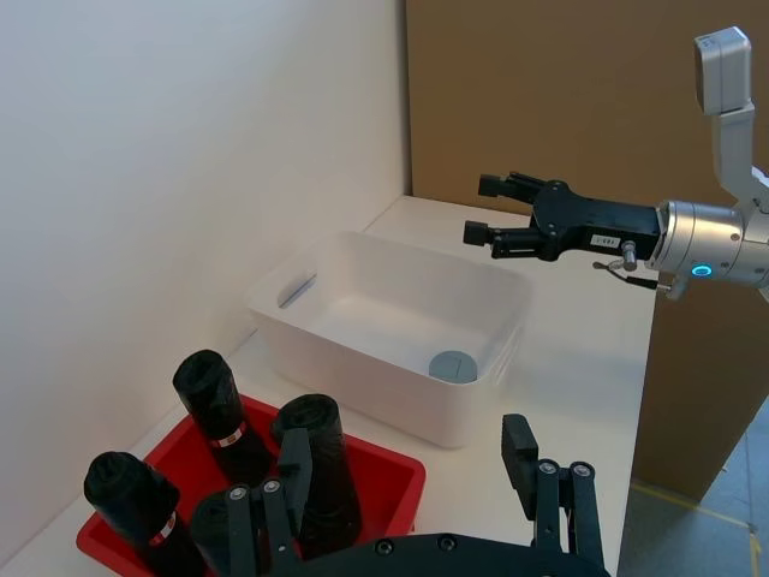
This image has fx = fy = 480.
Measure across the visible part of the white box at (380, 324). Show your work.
Real size: about 21.7 cm
Opposite edges: (347, 405), (413, 246)
Size in pixels = sqrt((413 - 347)^2 + (405 - 246)^2) = 172 px
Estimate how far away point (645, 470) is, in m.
1.075
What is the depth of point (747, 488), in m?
1.086
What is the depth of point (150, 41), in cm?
44.7
